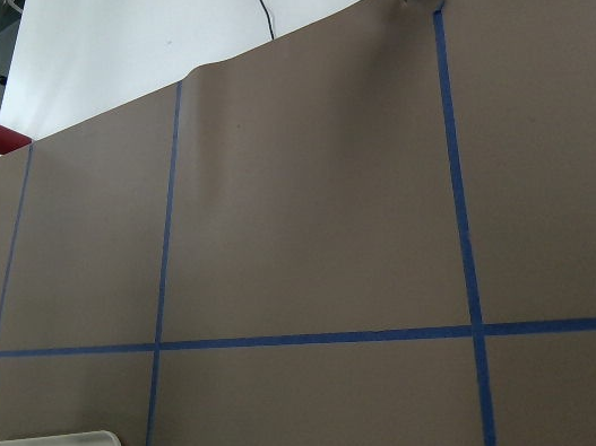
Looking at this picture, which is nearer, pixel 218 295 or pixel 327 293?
pixel 327 293

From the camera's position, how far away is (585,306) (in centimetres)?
43.1

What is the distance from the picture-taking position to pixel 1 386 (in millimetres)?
835

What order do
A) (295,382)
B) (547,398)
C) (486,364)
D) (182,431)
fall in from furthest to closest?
(182,431) → (295,382) → (486,364) → (547,398)

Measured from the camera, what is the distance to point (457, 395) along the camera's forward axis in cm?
46.4

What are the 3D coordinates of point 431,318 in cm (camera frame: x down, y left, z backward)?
(8.9, -12.3, -49.4)

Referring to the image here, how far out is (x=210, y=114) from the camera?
73.3cm

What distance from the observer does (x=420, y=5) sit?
1.925 ft

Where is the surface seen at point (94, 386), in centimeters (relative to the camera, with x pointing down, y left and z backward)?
(22.6, 28.1, -71.8)

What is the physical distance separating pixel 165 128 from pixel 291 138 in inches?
9.56

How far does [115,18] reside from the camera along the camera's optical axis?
45.38 inches

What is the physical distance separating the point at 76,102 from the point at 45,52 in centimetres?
26.6

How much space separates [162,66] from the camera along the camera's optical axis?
1007 millimetres

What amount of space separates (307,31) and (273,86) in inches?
3.29

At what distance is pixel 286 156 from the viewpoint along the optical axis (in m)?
0.64

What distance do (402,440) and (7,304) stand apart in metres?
0.73

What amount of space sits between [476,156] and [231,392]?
36.5cm

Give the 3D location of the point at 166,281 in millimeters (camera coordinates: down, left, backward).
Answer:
(79, 175, -695)

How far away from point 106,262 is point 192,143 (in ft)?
0.73

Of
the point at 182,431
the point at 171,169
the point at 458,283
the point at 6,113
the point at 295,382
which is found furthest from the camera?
the point at 6,113

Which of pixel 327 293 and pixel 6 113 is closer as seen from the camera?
pixel 327 293

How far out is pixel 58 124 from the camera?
1.16 m

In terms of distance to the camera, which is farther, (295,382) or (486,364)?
(295,382)
